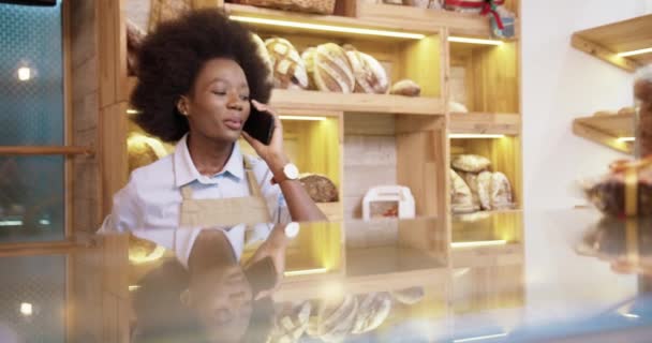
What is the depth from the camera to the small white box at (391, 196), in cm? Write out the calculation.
Edges: (361, 203), (415, 201)
Physical size across the view ≈ 21.7 cm
Apparent size = √((415 - 361)² + (203 - 201)²) = 54 px
Focal length ≈ 630 px
Distance from the camera = focal length × physical size / apparent size = 630 × 21.7 / 54 = 253.2 cm
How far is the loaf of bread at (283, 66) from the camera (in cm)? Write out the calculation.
Edges: (278, 37), (292, 87)
Physical size across the view ≈ 18.6 cm
Apparent size = √((292 - 278)² + (87 - 37)²) = 52 px
Distance from the camera = focal length × physical size / apparent size = 630 × 18.6 / 52 = 225.3 cm
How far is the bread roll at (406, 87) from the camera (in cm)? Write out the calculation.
Edges: (390, 87), (421, 91)
Physical size across the view ≈ 12.0 cm
Apparent size = √((421 - 390)² + (91 - 87)²) = 31 px
Distance from the camera = focal length × physical size / apparent size = 630 × 12.0 / 31 = 243.9 cm
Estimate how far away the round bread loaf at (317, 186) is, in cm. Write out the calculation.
Edges: (304, 187), (337, 187)
Physical size across the view ≈ 11.8 cm
Apparent size = 337 - 304 = 33 px
Distance from the camera = focal length × physical size / apparent size = 630 × 11.8 / 33 = 225.3 cm
